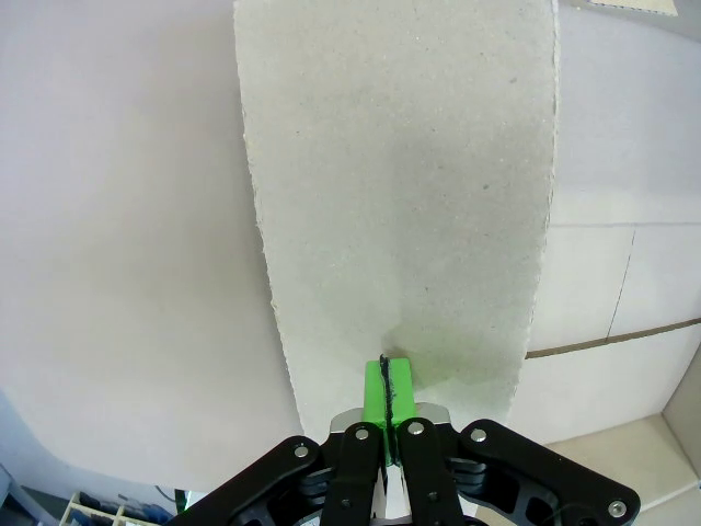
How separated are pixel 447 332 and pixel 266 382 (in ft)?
0.57

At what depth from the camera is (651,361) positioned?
25.7 centimetres

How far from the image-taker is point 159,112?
0.18 meters

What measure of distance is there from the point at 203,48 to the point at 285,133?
0.10 meters

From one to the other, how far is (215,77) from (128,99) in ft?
0.17

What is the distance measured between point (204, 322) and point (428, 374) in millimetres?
160

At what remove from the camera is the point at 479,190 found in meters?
0.11

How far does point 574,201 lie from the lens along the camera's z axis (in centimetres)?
20.0

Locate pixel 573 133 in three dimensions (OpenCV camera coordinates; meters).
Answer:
(0.122, -0.072, 0.182)

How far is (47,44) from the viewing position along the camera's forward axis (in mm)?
159

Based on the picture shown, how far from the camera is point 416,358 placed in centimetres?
14.5

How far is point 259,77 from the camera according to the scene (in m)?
0.11

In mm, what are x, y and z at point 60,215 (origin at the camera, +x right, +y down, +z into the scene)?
(-189, -34, 212)

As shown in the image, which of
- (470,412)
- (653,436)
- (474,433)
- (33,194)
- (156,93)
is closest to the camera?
(474,433)

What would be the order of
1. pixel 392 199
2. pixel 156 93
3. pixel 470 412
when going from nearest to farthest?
pixel 392 199, pixel 470 412, pixel 156 93

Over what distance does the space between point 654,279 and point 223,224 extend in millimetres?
290

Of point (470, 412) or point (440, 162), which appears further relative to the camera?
point (470, 412)

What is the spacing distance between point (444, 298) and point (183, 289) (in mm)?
171

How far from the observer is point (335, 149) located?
11.5 centimetres

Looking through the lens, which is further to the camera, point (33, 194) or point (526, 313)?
point (33, 194)

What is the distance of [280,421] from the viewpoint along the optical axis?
0.29 metres

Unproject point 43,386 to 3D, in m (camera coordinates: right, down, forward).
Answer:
(-0.300, 0.117, 0.296)

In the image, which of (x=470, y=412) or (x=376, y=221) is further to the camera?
(x=470, y=412)
